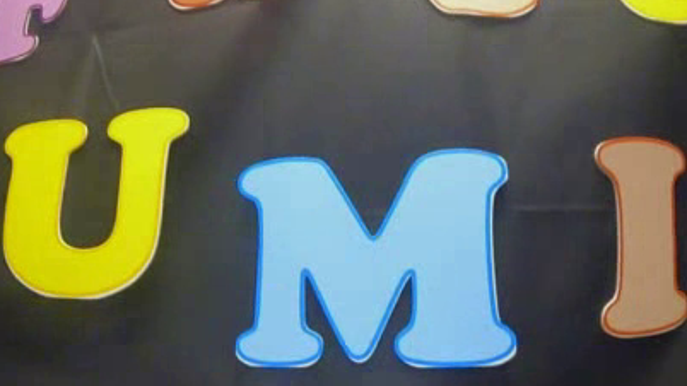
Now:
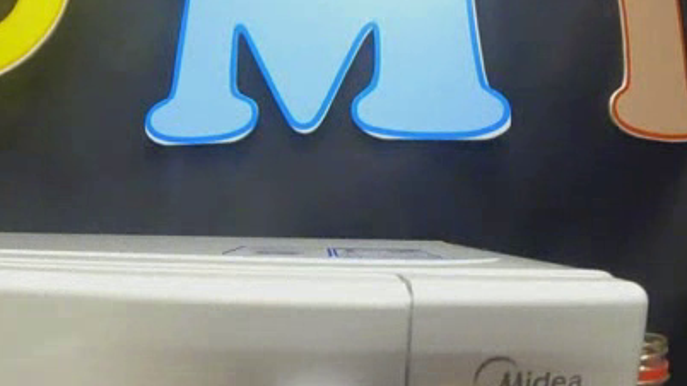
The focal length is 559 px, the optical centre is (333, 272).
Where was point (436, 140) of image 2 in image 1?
[459, 367]
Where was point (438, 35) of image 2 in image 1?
[462, 279]
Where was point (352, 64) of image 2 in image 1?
[395, 306]
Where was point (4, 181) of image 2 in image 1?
[122, 379]
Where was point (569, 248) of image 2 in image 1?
out of view
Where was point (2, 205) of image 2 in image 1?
out of view
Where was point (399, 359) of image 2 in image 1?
out of view
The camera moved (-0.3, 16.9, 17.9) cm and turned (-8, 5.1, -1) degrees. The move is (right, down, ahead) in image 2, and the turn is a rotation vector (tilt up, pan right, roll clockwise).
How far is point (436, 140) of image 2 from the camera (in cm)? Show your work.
Same point in image 1: (459, 367)
Lens distortion: too large to triangulate
Depth by eye ≈ 48.8 cm
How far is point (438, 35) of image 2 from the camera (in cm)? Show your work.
Same point in image 1: (462, 279)
Lens distortion: too large to triangulate
Depth by eye ≈ 47.7 cm
